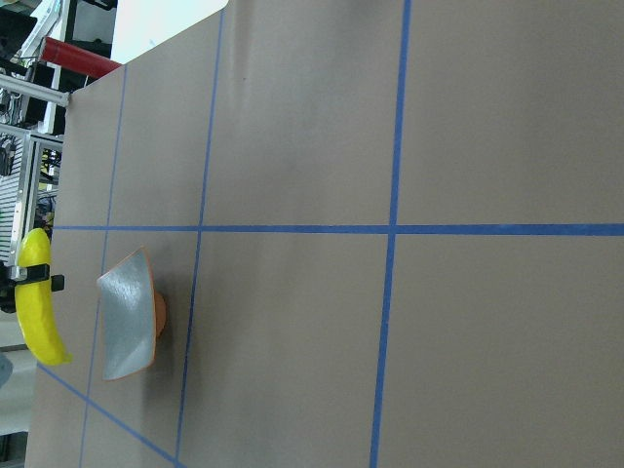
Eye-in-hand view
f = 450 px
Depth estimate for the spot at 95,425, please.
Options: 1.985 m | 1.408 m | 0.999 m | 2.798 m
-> 0.999 m
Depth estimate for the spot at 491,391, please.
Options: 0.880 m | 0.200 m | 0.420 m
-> 0.420 m
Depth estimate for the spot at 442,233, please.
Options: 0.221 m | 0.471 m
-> 0.471 m
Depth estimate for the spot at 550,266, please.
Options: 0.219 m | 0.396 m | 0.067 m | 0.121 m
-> 0.396 m
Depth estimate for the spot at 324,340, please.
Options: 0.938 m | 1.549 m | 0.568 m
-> 0.568 m
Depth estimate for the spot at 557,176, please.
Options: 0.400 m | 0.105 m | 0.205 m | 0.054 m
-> 0.400 m
